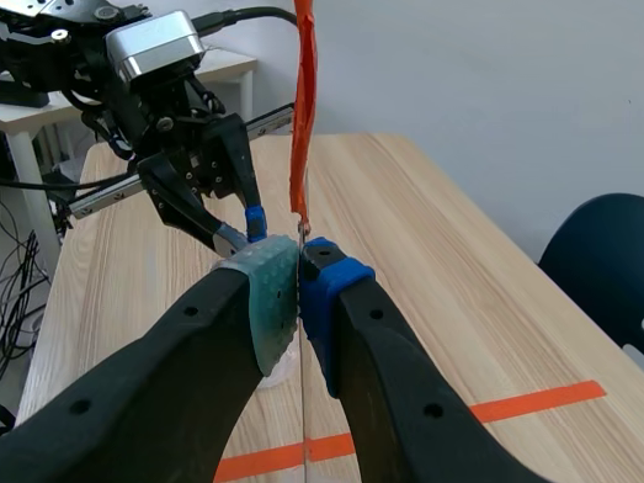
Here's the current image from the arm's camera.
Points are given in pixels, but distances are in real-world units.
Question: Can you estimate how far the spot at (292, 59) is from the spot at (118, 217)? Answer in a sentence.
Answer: From the spot at (118, 217) to the spot at (292, 59) it is 0.830 m.

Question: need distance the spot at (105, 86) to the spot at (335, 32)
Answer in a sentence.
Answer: A string stretched from the spot at (105, 86) to the spot at (335, 32) would measure 0.991 m.

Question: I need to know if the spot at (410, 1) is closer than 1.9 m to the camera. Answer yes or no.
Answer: Yes

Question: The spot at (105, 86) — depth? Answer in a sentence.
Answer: From the viewpoint of this photo, the spot at (105, 86) is 0.330 m away.

